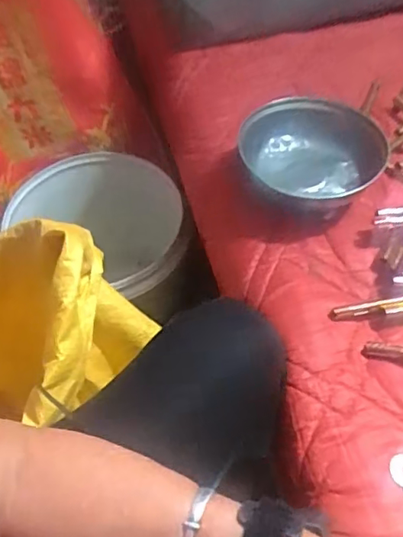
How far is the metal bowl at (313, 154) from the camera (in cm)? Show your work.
Edges: (238, 152), (389, 152)
Actual span ≈ 15.3 cm
Span in pixels = 389 − 238 = 151 px
Focal length ≈ 530 px
Depth = focal length × actual span ÷ span in pixels = 530 × 15.3 ÷ 151 = 53.7 cm
